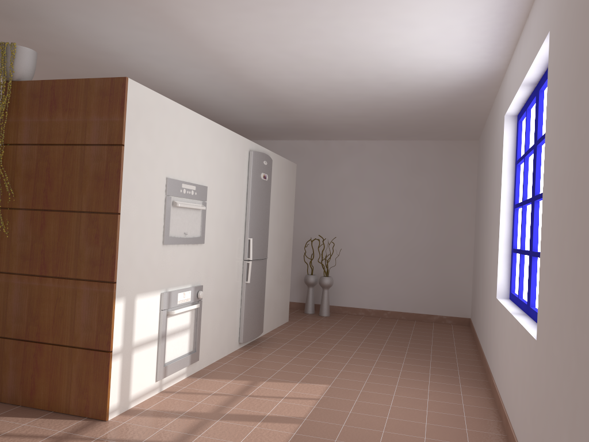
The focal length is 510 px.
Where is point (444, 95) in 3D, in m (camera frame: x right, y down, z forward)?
(1.41, -1.18, 4.80)

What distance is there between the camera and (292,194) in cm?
639

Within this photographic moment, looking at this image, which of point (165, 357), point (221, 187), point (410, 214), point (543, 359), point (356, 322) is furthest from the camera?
point (410, 214)

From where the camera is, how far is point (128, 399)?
3.14 meters

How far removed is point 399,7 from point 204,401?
2752 millimetres

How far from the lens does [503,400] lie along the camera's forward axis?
3354 mm

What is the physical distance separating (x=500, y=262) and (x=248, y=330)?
238 cm

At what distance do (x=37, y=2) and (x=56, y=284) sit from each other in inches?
69.4

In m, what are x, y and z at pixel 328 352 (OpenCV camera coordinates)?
(0.33, 1.26, 4.91)

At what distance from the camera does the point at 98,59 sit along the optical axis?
4267mm

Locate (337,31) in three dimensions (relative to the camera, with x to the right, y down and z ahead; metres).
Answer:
(0.29, -1.27, 3.42)

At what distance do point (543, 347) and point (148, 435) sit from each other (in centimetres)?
205

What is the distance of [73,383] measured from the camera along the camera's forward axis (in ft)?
9.86

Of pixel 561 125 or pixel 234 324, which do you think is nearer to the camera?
pixel 561 125

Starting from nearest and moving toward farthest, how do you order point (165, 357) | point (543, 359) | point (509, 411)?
point (543, 359) → point (509, 411) → point (165, 357)

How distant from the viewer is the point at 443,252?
6981 millimetres

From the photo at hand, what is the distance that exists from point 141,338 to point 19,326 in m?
0.73

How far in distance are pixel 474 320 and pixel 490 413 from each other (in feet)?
9.59

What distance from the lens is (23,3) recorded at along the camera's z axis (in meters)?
3.23

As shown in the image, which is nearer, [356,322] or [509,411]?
[509,411]

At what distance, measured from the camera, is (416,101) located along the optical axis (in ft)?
16.6

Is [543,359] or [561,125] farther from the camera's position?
[543,359]

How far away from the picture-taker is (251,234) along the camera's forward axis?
16.2 ft
